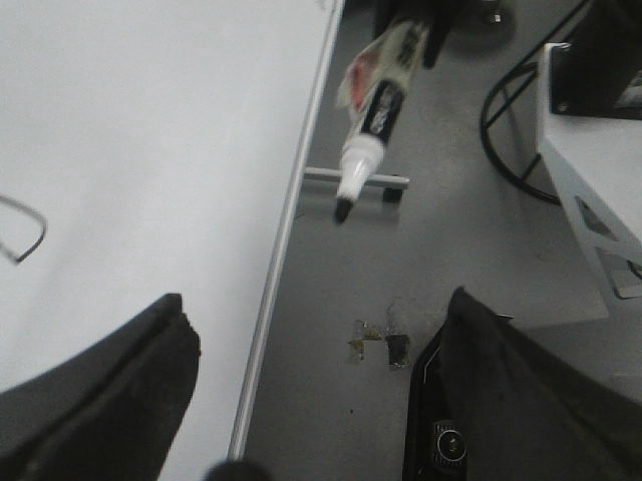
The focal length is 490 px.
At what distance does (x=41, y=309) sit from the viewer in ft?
1.02

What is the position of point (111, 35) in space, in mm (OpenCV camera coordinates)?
(-158, -137, 373)

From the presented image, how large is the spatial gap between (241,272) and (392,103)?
1.003 ft

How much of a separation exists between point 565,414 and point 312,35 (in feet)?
1.90

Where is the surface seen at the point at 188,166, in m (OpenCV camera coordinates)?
(-0.113, -0.044, 0.418)

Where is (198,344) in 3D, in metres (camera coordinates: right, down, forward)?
(-0.028, 0.029, 0.114)

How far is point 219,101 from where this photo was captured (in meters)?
0.46

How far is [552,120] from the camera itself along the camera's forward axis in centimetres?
45.2

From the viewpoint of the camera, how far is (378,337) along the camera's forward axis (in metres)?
1.13

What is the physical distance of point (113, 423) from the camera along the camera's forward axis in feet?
0.25

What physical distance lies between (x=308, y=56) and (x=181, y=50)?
193 mm

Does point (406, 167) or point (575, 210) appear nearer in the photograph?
point (575, 210)

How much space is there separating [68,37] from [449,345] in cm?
34.8

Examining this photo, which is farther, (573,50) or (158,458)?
(573,50)

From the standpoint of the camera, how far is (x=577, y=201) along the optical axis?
48.2 cm

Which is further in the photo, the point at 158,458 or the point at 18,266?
the point at 18,266

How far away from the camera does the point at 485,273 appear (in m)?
1.18

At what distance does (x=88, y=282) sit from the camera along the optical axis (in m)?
0.34

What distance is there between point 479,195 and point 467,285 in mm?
247

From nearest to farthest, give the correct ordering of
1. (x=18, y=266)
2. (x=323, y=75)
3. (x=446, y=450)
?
(x=18, y=266) < (x=323, y=75) < (x=446, y=450)

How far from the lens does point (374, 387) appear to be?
3.549 ft

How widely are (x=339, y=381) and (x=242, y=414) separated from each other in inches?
27.45

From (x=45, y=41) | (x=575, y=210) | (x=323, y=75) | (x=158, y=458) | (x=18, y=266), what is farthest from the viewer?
(x=323, y=75)
